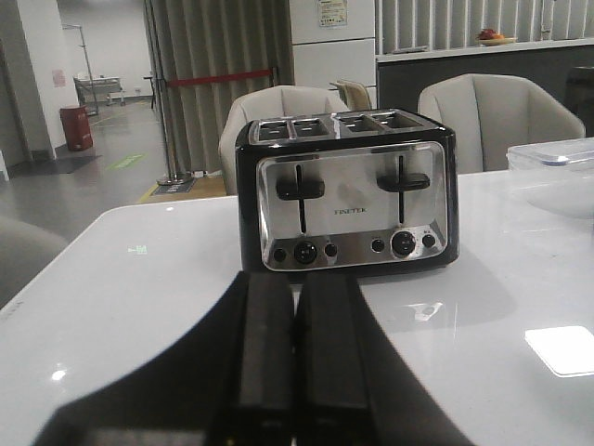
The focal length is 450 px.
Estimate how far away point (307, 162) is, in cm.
50.1
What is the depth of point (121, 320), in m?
0.511
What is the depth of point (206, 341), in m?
0.084
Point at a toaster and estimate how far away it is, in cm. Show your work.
Location: (351, 190)
Edges: (237, 199), (456, 187)
Apparent span = sqrt((456 - 237)^2 + (199 - 187)^2) = 219 px
Real span: about 24.9 cm
Depth = focal length * real span / apparent span = 450 * 24.9 / 219 = 51.2 cm
